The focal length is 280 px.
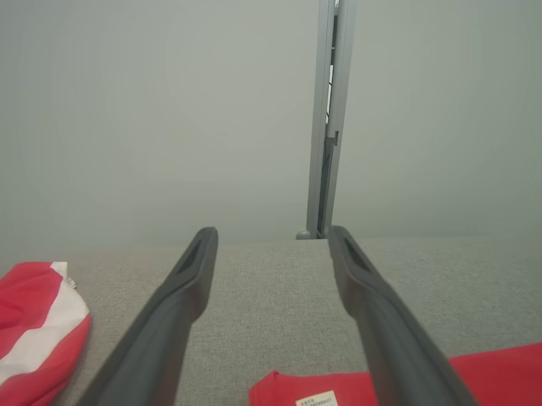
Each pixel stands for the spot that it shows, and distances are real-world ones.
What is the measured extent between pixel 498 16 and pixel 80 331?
2.948 feet

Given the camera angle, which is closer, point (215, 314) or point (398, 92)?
point (215, 314)

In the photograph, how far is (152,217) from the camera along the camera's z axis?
72.1 cm

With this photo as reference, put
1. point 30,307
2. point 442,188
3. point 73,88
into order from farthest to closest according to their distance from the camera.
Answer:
point 442,188
point 73,88
point 30,307

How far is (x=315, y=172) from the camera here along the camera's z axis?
690 mm

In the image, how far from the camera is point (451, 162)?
68.8cm

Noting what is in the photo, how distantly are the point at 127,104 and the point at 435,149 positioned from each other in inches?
28.52

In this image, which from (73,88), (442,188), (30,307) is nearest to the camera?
(30,307)

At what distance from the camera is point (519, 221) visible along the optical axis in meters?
0.754

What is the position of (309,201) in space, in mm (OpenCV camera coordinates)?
(99, -3, 715)

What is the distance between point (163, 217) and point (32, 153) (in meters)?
0.331

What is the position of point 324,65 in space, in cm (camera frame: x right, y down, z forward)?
(11.5, -29.5, 60.1)

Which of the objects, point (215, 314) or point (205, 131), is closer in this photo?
point (215, 314)

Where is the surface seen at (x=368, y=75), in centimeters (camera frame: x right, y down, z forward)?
(21.6, -28.2, 61.5)

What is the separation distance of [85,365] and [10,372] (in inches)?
2.04

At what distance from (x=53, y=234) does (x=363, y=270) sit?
0.894m

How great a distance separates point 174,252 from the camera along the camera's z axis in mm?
422

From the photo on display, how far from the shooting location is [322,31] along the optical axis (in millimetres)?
577

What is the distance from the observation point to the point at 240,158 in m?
0.667

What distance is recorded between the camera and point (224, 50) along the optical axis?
0.583 meters

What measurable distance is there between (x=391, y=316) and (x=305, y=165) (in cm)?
62.7

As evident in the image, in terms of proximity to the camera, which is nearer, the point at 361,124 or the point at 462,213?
the point at 361,124

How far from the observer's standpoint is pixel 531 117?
2.121 ft
